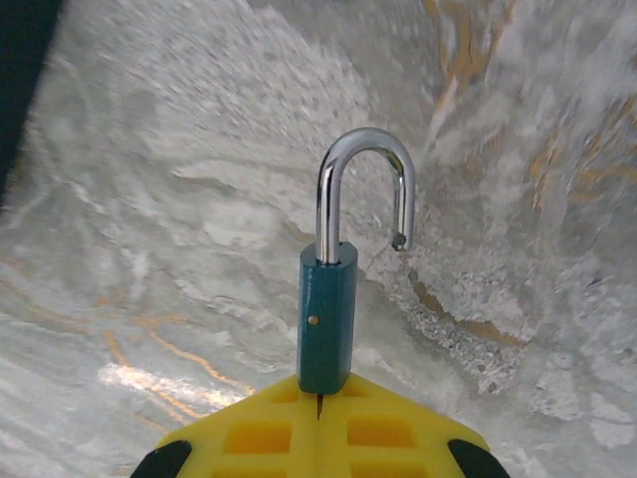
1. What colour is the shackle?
Shiny silver
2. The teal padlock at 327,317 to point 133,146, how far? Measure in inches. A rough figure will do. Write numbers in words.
four inches
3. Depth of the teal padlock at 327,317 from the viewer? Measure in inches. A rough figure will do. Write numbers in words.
three inches
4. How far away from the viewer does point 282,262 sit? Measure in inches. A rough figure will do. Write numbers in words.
five inches
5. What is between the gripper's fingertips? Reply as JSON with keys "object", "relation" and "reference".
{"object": "padlock", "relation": "between", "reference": "gripper fingertips"}
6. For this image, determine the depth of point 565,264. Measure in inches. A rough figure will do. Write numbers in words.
five inches
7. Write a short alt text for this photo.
A yellow gripper holds an open teal padlock over a grey marbled surface.
